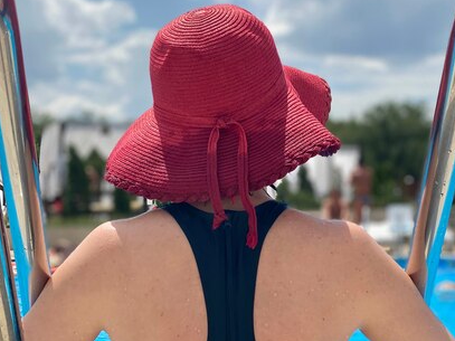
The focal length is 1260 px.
What's the length of the vector from the red sun hat at <221, 114> to the woman at <229, 319>? I need it in meters. Use a full sentence. Answer: As the crow flies, the red sun hat at <221, 114> to the woman at <229, 319> is 0.27 m.
camera to the woman at <229, 319> distance pls
I need it in meters. Use a full sentence. Answer: The woman at <229, 319> sits 1.64 m from the camera.
